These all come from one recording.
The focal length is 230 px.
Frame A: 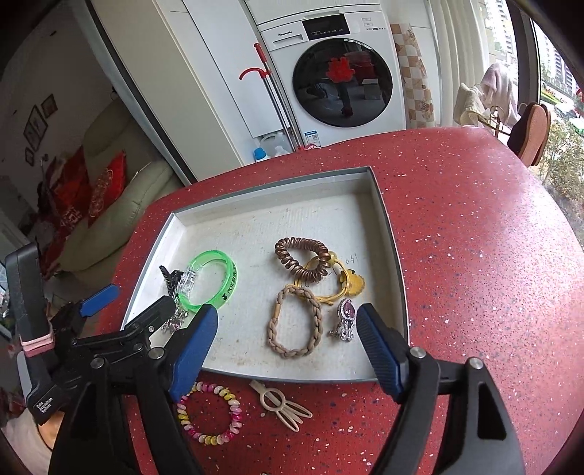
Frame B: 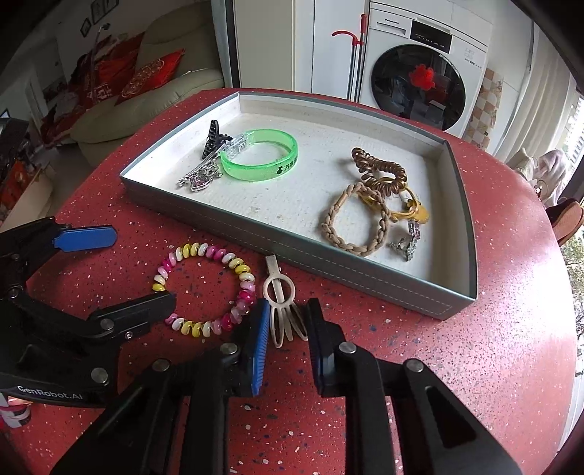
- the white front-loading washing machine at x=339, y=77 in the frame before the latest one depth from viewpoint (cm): 81
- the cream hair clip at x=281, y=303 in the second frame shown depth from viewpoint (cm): 13
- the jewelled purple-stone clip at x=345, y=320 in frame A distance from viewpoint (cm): 16
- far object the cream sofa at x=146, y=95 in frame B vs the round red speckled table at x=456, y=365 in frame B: cream sofa
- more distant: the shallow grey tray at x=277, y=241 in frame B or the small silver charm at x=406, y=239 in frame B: small silver charm
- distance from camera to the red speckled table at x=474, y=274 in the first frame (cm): 15
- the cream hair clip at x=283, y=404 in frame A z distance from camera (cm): 14
